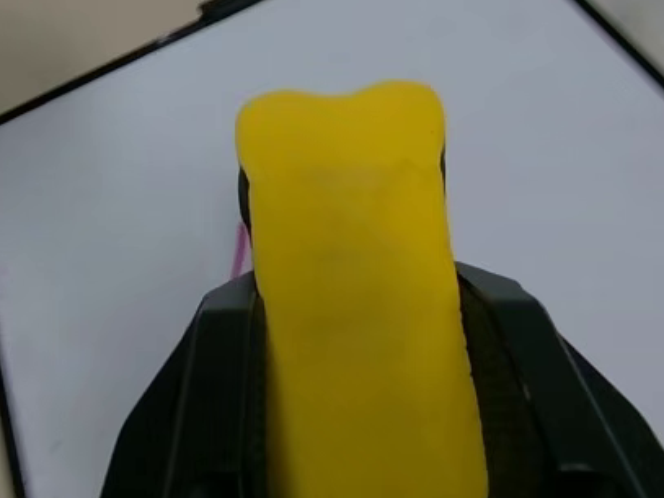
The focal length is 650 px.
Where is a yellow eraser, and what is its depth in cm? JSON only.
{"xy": [374, 426], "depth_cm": 7.9}
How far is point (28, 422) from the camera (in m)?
0.157
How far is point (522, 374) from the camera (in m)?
0.069
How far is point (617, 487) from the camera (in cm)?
6.0
